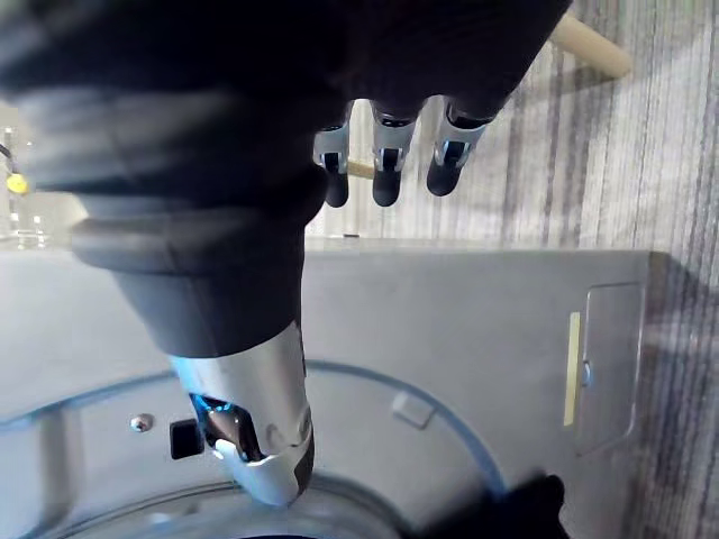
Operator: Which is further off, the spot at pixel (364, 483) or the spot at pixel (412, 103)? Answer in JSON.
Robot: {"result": "spot at pixel (364, 483)"}
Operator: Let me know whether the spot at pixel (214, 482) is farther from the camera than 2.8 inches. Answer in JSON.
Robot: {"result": true}
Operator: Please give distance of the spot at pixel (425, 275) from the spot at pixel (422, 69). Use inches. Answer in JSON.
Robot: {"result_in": 5.7}
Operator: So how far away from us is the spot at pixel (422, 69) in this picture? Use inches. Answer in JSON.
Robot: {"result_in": 2.4}
